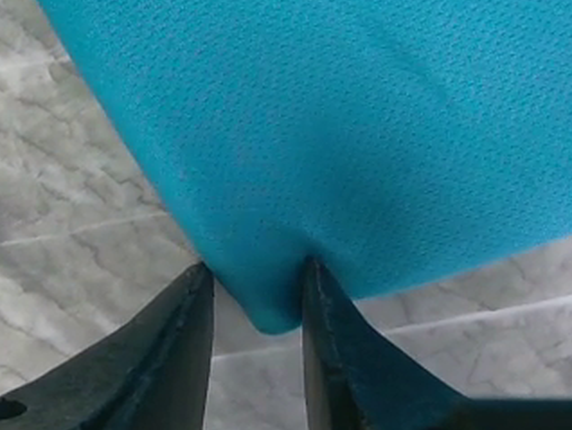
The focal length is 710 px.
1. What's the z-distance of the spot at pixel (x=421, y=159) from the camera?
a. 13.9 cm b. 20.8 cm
a. 13.9 cm
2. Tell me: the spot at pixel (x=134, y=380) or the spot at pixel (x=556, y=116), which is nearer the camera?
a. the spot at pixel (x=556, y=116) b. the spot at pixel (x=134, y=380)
b. the spot at pixel (x=134, y=380)
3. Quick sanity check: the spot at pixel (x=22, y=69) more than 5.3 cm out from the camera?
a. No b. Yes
b. Yes
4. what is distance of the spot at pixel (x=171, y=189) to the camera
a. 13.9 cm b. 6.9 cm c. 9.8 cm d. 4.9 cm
a. 13.9 cm
